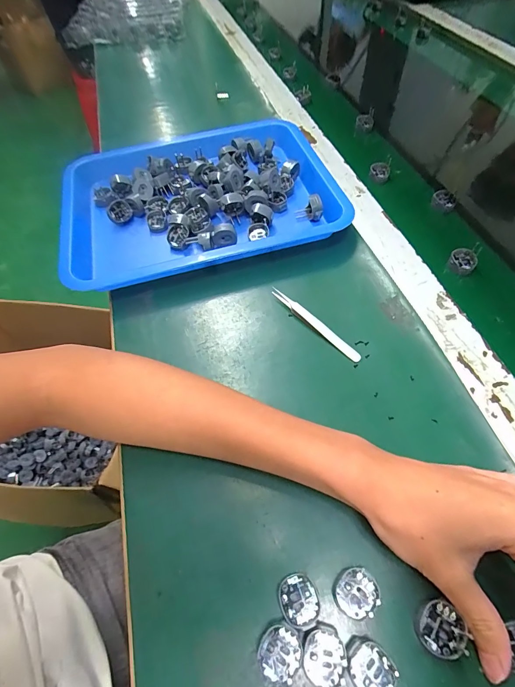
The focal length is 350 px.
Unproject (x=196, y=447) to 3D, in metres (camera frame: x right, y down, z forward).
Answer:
(-0.045, 0.076, 0.255)

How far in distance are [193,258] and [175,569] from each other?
274mm

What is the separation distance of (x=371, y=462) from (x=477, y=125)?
1288 mm

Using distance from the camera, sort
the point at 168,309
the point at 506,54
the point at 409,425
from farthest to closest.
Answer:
1. the point at 506,54
2. the point at 168,309
3. the point at 409,425

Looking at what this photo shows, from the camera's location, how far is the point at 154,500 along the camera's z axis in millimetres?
269

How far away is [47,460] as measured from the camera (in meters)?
0.810

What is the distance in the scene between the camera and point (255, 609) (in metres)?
0.228

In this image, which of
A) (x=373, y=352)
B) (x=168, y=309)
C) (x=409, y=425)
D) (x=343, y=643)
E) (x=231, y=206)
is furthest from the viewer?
(x=231, y=206)

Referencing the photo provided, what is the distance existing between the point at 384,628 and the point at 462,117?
1.450 meters

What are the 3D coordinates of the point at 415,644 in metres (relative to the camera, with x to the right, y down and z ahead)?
(0.097, 0.184, 0.214)

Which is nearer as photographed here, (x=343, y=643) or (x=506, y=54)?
(x=343, y=643)

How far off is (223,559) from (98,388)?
0.150m

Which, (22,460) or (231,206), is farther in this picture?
(22,460)

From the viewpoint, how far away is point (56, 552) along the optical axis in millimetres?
432

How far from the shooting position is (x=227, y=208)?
1.403 feet

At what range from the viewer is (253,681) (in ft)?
0.681

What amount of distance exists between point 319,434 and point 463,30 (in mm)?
1015

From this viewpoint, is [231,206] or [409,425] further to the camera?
[231,206]

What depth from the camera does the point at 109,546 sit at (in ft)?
1.423

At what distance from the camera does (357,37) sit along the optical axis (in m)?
1.702

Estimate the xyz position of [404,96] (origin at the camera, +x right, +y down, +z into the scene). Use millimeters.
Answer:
(442, -741, 1048)

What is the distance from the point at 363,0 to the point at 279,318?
1388 mm

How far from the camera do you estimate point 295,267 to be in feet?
1.294
